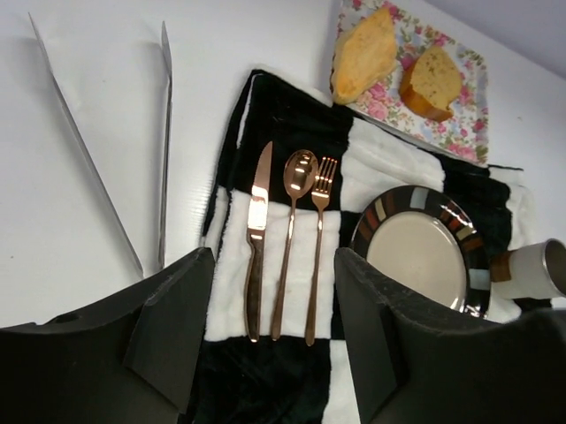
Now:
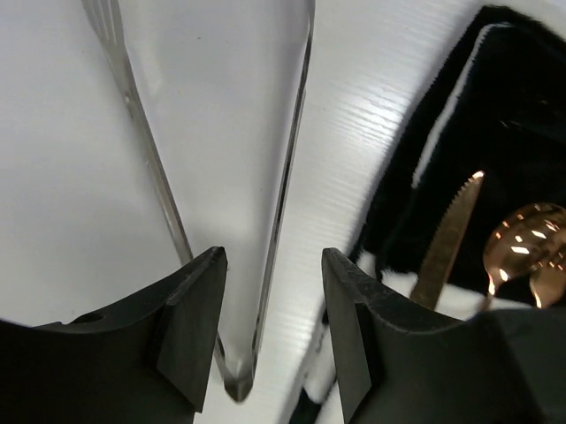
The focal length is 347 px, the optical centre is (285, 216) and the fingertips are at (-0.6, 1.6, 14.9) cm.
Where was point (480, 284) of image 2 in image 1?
[286, 199]
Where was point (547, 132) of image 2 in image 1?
[295, 121]
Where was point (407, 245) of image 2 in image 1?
[241, 178]
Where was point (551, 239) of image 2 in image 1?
[310, 163]
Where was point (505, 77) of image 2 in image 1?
[268, 96]
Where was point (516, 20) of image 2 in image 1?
[266, 73]
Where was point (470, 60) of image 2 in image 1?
[250, 89]
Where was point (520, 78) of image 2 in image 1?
[275, 97]
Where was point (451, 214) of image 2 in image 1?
[261, 162]
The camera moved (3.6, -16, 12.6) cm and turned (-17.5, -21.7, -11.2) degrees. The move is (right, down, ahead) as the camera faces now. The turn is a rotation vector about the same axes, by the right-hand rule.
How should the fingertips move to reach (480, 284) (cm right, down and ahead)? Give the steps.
Same point in image 1: (286, 199)
Lens distortion: small
Corrected for the turn = (286, 199) rotated by (17.5, 21.7, 11.2) degrees = (445, 96)
Parallax in y = 96 − 284 = -188 px
Pixels from centre = 96 − 216 = -120 px
Depth = (focal length × move down − pixels from centre × move ahead) / parallax = (347 × (-16) − (-120) × 12.6) / (-188) = (-5552 − (-1512)) / (-188) = -4040 / (-188) = 21.5 cm
Right of the camera = (x − centre x) × depth / focal length = (480 − 285) × 21.5 / 347 = 12.1 cm
Down from the camera = (y − centre y) × depth / focal length = (284 − 216) × 21.5 / 347 = 4.2 cm
From the fingertips = (right, down, depth) − fingertips = (12.1, 4.2, 21.5) − (-0.6, 1.6, 14.9) = (12.7, 2.6, 6.6) cm
If I closed now, would that point be between the fingertips? no
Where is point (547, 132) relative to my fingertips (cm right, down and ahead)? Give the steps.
Same point in image 1: (295, 121)
Lens distortion: small
Corrected for the turn = (295, 121) rotated by (17.5, 21.7, 11.2) degrees = (485, -7)
Parallax in y = -7 − 132 = -139 px
Pixels from centre = -7 − 216 = -223 px
Depth = (focal length × move down − pixels from centre × move ahead) / parallax = (347 × (-16) − (-223) × 12.6) / (-139) = (-5552 − (-2809.8)) / (-139) = -2742.2 / (-139) = 19.7 cm
Right of the camera ≈ 15.1 cm
Down from the camera ≈ -4.9 cm
From the fingertips = (right, down, depth) − fingertips = (15.1, -4.9, 19.7) − (-0.6, 1.6, 14.9) = (15.7, -6.5, 4.8) cm
If I closed now, would that point be between the fingertips? no
